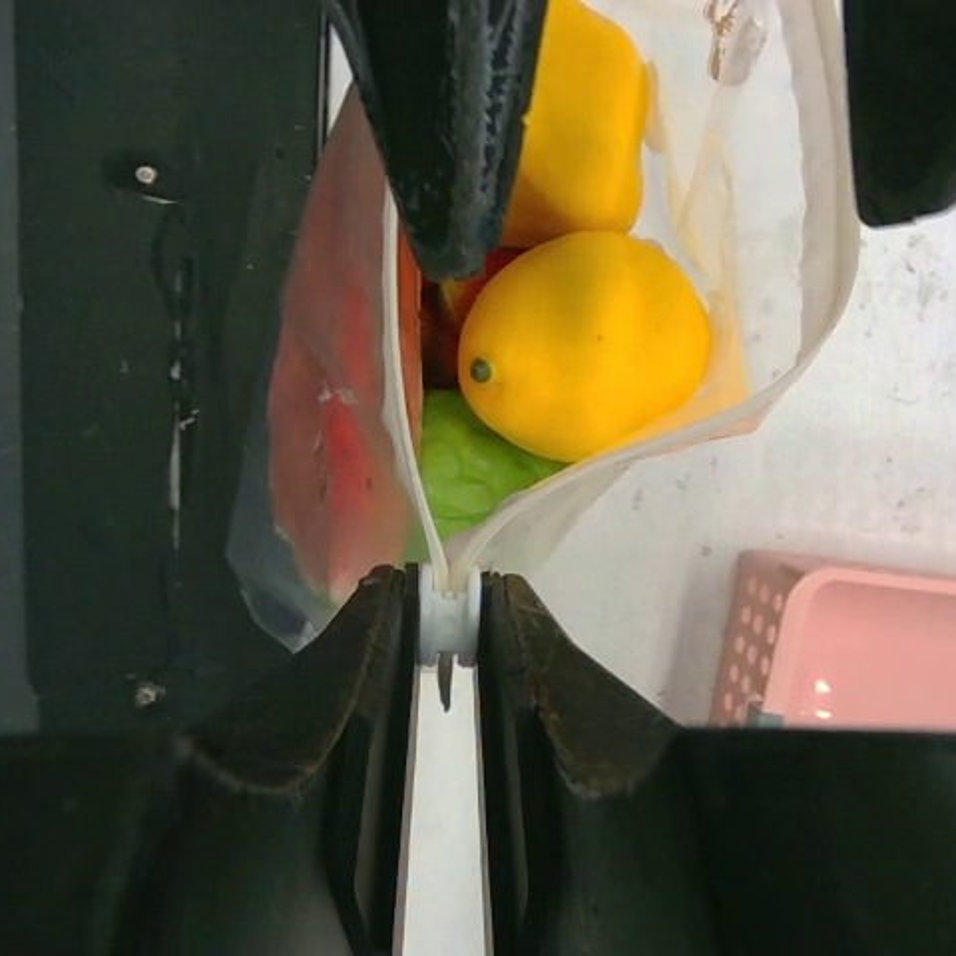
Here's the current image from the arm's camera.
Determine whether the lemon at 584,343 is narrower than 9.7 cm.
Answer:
Yes.
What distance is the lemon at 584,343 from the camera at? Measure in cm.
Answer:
About 23.0 cm.
